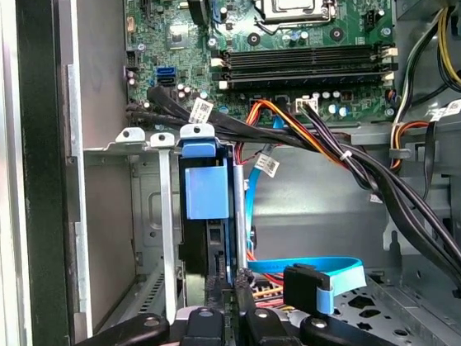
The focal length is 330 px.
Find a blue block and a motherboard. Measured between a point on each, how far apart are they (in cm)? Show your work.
Blue block: pixel (205, 183), depth ≈ 16.4 cm
Motherboard: pixel (232, 35), depth ≈ 30.1 cm
Difference across the image ≈ 13.1 cm
Depth difference = 30.1 - 16.4 = 13.7 cm
Straight-line distance = √(difference across the image² + depth difference²) = √(13.1² + 13.7²) = 19.0 cm
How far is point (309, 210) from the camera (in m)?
0.316
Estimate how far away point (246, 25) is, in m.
0.300
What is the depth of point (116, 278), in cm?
25.2
